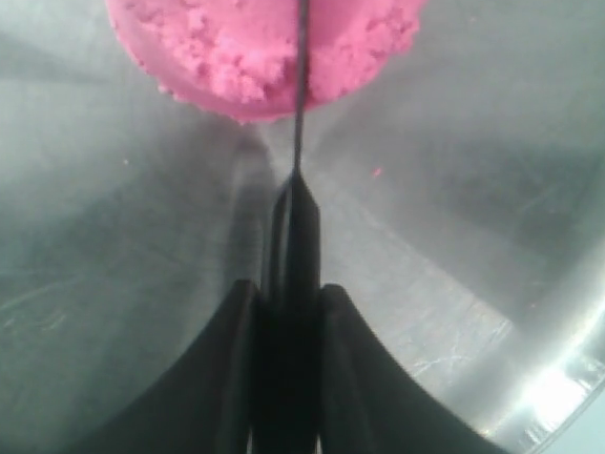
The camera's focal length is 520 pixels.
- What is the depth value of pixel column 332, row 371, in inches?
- approximately 3.6 inches
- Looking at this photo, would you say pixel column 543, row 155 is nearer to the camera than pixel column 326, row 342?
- no
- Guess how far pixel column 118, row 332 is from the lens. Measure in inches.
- approximately 4.9 inches
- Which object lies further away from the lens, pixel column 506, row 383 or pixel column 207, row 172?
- pixel column 506, row 383
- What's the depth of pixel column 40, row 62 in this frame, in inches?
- approximately 4.2 inches
